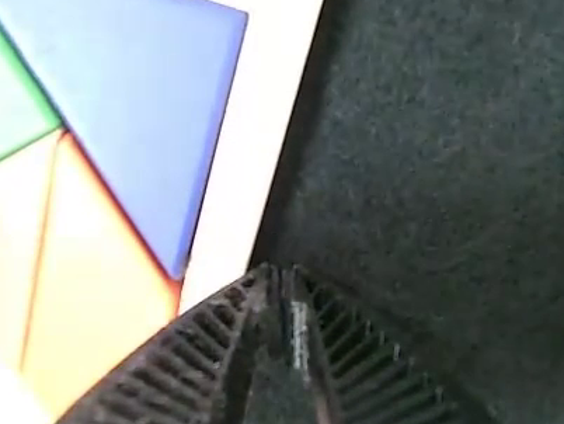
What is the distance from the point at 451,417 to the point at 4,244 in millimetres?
86

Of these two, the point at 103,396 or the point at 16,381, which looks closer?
the point at 103,396

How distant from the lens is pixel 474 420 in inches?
3.51

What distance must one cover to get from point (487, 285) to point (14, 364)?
0.313ft

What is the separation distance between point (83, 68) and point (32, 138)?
1.6 centimetres

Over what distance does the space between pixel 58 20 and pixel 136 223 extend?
3.8 cm

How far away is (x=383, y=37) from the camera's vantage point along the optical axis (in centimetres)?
10.7

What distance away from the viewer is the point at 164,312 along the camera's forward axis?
0.415 feet

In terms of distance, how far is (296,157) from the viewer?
4.58 inches

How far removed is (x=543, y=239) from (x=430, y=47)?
4.2 centimetres

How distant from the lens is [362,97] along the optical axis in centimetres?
11.1

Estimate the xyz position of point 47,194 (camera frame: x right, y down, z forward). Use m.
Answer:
(-0.043, -0.003, 0.120)

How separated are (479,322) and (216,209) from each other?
0.056 metres

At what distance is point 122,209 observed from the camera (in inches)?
4.71

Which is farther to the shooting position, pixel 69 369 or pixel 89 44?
pixel 69 369

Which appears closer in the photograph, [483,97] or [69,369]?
[483,97]

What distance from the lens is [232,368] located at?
10.4 cm

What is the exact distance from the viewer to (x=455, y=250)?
119 mm

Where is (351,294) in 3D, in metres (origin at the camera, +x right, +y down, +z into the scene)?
(0.014, 0.016, 0.125)

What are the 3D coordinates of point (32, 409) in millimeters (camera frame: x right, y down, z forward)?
(-51, 41, 136)

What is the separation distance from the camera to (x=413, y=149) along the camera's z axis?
0.374 feet
